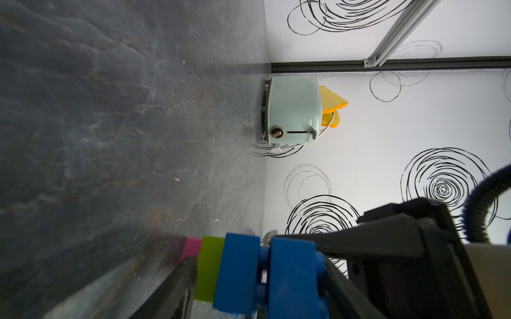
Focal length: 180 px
Query: What two moves in the plane normal to the approach direction would put the TCP in line with the lime oblong studded brick, in centimeters?
Result: Jog 2.4 cm to the left and 0.1 cm up.
Query: tcp to the lime oblong studded brick along the approach axis, how far
Give it in centimeters.
Result: Around 0.7 cm forward.
